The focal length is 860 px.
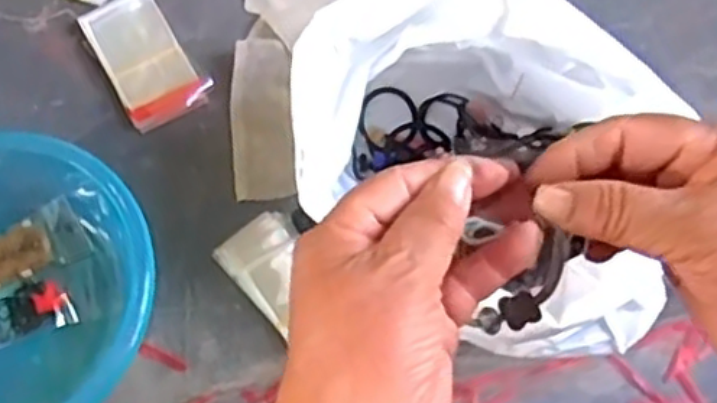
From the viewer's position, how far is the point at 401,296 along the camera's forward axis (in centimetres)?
28.4

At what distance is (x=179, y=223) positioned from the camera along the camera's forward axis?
668mm

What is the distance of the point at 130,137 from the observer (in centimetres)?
69.2

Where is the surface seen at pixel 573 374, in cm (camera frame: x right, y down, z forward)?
(19.5, 15.9, 82.5)

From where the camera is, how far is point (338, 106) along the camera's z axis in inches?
23.78

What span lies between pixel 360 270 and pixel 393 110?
0.430 metres

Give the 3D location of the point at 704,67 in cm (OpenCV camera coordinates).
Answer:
(28.2, -11.1, 73.1)

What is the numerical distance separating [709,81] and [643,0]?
0.323 ft

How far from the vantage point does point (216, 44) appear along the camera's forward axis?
2.387 ft

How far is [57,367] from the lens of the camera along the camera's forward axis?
61.8cm

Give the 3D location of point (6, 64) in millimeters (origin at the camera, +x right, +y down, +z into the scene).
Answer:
(-303, -118, 710)

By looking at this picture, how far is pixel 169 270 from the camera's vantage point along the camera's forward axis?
65.5 cm

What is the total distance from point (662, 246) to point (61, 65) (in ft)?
1.824

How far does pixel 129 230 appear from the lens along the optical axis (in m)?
0.597

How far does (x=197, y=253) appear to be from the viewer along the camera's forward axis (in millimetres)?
658
